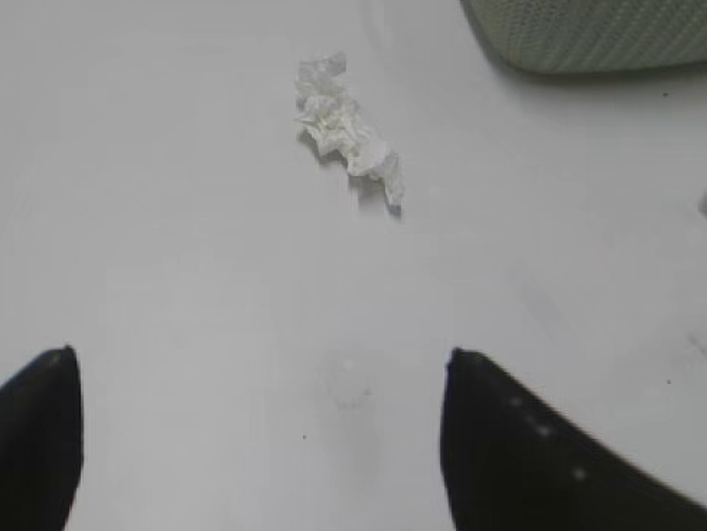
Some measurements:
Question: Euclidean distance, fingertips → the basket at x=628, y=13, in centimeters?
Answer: 34.5 cm.

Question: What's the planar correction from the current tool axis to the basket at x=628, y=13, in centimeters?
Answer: Right: 19.3 cm, up: 4.0 cm.

